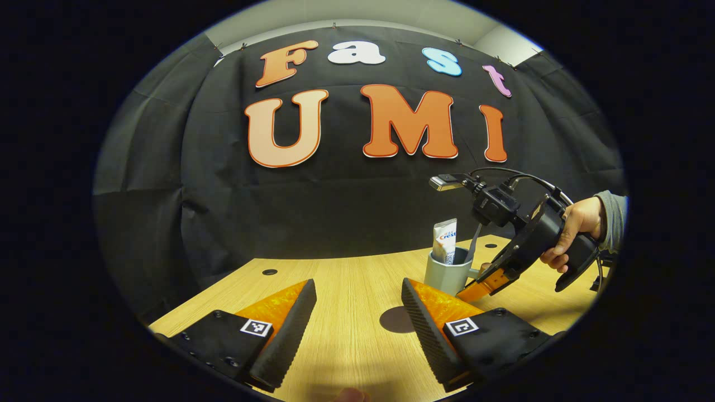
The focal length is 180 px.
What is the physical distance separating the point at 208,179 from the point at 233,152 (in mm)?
147

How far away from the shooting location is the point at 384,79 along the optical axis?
19.66 inches

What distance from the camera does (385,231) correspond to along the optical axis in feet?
2.17

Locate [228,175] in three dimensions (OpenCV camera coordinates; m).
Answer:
(-0.478, -0.127, 0.525)

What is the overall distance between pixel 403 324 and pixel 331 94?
0.78m

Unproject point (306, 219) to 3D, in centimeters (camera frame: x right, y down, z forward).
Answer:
(-18.3, 5.4, 61.8)

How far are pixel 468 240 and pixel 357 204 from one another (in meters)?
0.56

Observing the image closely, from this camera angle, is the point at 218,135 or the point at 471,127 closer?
the point at 218,135

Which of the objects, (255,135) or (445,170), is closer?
(255,135)

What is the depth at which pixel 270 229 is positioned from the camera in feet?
2.01

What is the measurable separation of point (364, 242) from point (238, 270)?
51.3 centimetres

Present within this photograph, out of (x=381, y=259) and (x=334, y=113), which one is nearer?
(x=334, y=113)

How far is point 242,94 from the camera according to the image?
471 mm

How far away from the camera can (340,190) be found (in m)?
0.60

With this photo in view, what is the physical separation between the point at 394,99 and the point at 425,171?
0.33 meters

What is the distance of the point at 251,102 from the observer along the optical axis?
1.573ft

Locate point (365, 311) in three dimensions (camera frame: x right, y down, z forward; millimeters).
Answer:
(18, 293, 365)

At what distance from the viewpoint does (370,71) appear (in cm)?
48.8

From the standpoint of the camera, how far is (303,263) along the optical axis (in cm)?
63.7

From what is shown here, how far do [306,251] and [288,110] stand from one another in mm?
592

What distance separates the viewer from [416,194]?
636 millimetres
